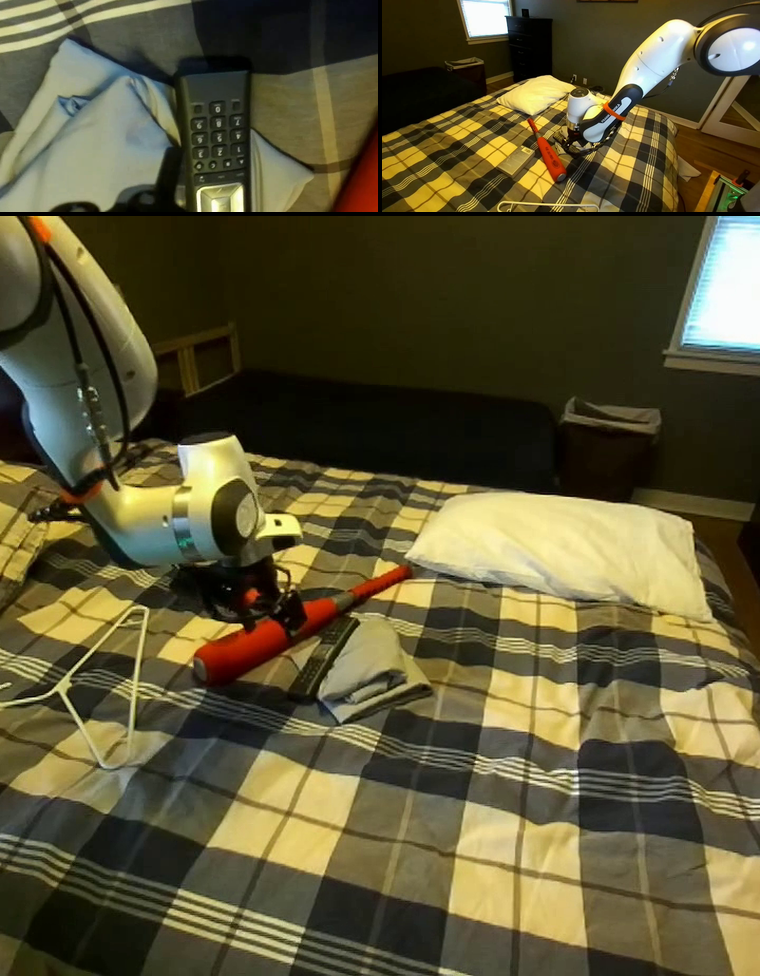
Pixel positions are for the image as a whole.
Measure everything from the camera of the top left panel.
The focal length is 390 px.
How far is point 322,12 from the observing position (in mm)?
233

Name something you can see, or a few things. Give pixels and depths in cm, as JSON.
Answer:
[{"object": "remote control", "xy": [218, 137], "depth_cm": 25.6}, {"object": "light grey folded cloth", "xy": [99, 137], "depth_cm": 24.6}]

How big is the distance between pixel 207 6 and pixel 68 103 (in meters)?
0.11

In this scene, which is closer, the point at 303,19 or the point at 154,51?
the point at 303,19

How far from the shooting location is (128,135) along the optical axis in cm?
24.9

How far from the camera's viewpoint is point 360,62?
0.800 ft

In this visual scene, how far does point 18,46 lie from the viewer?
0.27 metres

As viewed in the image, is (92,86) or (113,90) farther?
(92,86)

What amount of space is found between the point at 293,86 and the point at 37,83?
0.18 meters

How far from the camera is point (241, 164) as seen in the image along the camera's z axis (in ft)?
0.86

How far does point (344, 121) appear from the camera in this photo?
0.861 feet

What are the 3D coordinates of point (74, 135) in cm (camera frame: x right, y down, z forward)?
(-7.1, 1.9, 24.8)

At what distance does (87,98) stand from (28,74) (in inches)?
1.82

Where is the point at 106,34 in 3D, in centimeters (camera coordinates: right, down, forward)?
(-5.5, -4.8, 26.7)

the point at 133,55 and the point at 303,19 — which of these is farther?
the point at 133,55

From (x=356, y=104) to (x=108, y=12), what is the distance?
0.17m

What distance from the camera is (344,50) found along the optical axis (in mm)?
242

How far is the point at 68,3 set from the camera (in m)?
0.25
